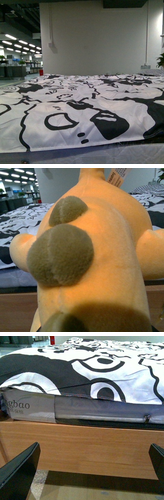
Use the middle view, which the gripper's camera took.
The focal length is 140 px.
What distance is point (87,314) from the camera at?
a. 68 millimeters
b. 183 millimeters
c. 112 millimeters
a
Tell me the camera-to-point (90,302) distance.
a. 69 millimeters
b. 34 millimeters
a
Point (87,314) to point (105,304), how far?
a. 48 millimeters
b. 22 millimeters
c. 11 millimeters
c
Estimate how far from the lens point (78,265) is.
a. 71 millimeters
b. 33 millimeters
a
